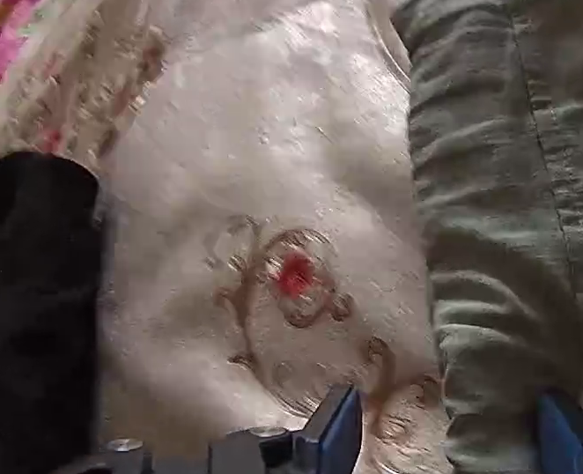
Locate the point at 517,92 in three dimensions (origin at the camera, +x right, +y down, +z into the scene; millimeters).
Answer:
(67, -44, 186)

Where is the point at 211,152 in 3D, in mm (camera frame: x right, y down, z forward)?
(-35, -36, 282)

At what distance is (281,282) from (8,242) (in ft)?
0.497

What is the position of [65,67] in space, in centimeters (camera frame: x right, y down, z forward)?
(-16.3, -11.6, 43.3)

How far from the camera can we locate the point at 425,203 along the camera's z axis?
0.627ft

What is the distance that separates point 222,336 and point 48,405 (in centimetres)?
8.7

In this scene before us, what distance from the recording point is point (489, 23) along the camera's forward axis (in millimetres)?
196

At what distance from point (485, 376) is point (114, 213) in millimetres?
211

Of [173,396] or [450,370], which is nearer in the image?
[450,370]

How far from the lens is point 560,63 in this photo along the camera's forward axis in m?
0.183

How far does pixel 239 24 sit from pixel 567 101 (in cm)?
18.5

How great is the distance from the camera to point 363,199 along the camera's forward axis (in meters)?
0.222

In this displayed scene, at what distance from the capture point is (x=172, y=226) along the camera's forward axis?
277 millimetres

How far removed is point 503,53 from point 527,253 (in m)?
0.068

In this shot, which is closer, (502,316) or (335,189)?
(502,316)

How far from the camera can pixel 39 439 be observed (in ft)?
0.807

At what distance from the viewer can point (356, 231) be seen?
0.715 feet

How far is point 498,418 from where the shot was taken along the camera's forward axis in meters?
0.150

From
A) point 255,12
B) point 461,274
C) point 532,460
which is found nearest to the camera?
point 532,460

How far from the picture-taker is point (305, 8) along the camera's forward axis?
0.945 ft

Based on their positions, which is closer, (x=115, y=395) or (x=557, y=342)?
(x=557, y=342)

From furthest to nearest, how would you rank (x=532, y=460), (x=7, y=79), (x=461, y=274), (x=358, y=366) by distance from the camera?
(x=7, y=79) > (x=358, y=366) > (x=461, y=274) > (x=532, y=460)

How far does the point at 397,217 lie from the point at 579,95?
69 millimetres
